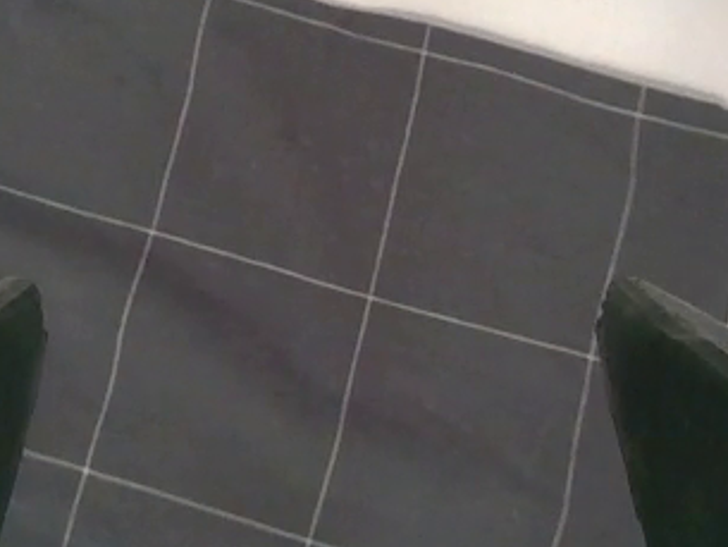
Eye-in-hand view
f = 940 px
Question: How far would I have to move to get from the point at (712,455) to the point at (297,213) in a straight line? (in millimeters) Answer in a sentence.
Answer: The Euclidean distance from the point at (712,455) to the point at (297,213) measures 257 millimeters.

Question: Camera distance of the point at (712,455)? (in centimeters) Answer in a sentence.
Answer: The range from the camera to the point at (712,455) is 11.0 centimeters.

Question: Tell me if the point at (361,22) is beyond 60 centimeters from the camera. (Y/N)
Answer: N.

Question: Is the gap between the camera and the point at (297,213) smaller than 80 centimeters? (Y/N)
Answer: Y.

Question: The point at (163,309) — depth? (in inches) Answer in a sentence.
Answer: The distance from the camera to the point at (163,309) is 13.8 inches.

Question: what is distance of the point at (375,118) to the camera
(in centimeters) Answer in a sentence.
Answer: The z-distance from the camera to the point at (375,118) is 35.8 centimeters.

